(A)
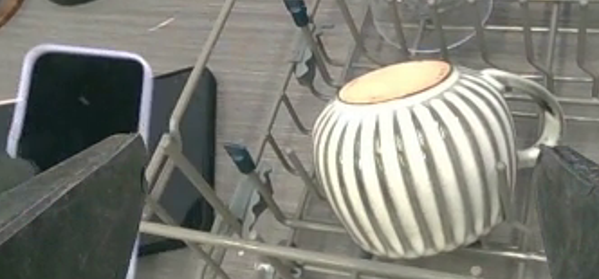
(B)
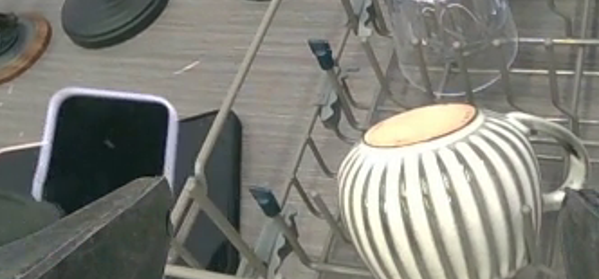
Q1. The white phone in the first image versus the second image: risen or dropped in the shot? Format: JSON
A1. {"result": "risen"}

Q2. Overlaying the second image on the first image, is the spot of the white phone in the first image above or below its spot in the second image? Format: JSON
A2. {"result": "above"}

